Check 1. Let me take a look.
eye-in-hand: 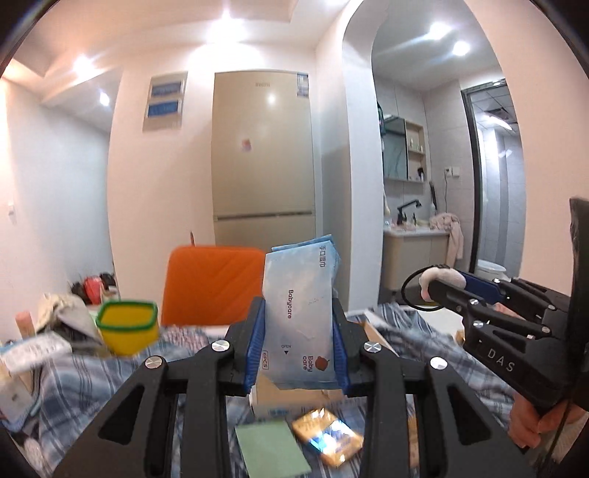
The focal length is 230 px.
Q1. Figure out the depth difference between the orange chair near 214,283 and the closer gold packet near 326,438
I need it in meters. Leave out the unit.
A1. 0.391

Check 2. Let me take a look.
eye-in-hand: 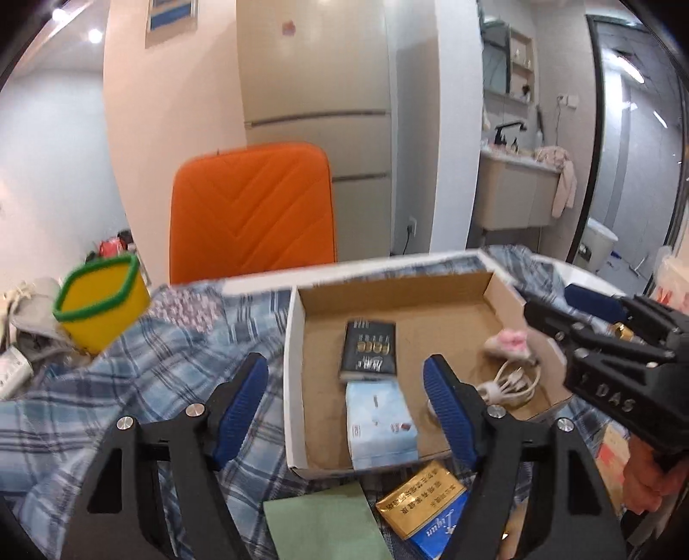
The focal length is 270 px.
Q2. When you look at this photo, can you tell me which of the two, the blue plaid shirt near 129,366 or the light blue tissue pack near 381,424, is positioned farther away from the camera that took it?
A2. blue plaid shirt

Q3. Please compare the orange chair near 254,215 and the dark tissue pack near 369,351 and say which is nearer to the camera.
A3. dark tissue pack

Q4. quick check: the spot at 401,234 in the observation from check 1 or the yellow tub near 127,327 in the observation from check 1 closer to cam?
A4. yellow tub near 127,327 in the observation from check 1

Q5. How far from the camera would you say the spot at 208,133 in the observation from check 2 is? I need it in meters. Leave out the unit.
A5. 1.064

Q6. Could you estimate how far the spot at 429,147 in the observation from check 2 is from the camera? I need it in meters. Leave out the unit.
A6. 1.039

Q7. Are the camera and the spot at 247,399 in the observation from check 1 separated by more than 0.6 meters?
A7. No.

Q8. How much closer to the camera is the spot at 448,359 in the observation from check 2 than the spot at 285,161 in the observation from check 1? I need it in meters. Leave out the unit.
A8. 0.835

